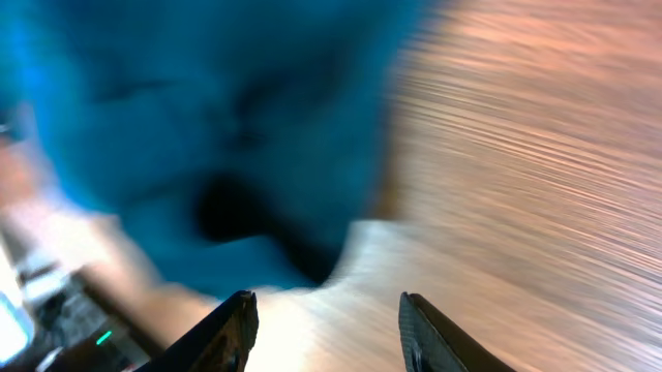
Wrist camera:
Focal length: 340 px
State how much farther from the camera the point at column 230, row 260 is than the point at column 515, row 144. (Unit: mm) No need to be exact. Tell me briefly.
by 79 mm
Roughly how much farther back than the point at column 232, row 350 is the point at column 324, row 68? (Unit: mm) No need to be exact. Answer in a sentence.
The gap is 75 mm.
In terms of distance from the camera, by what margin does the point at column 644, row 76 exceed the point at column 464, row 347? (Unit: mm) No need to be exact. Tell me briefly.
About 36 mm further away.
